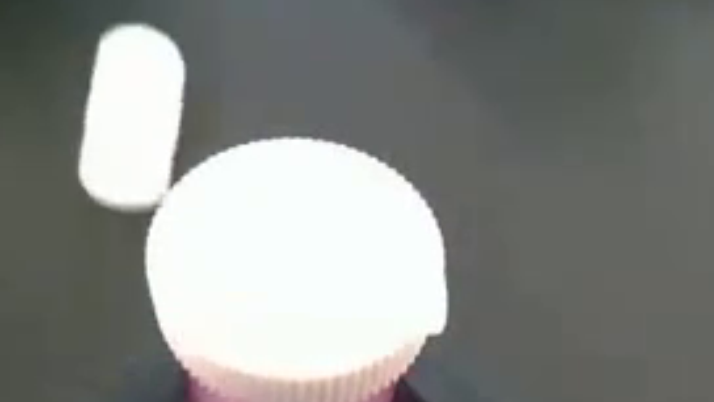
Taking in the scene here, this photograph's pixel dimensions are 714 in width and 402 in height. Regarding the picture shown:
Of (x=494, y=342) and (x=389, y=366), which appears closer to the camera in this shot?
(x=389, y=366)

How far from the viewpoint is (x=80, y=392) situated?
294 millimetres

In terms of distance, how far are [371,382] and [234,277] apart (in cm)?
1.5

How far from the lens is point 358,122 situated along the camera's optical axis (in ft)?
1.01

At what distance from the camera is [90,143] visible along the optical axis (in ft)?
1.04

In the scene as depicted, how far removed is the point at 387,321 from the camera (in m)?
0.07

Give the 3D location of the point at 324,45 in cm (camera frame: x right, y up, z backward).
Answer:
(-1.4, 5.9, -32.9)

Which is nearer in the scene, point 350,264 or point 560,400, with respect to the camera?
point 350,264

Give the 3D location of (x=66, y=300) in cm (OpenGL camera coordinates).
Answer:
(-11.1, -3.8, -31.4)

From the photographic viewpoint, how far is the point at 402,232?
0.08 m

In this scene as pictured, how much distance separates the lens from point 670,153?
0.871 feet

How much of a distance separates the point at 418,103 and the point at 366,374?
237 mm

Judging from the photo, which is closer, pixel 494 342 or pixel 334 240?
pixel 334 240

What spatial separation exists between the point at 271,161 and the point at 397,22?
25.0 cm

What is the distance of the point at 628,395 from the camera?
0.24 metres

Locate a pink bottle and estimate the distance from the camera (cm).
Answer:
(287, 369), 6.9 cm

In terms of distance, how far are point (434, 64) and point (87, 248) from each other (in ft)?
0.48

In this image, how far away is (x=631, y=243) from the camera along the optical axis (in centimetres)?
25.7
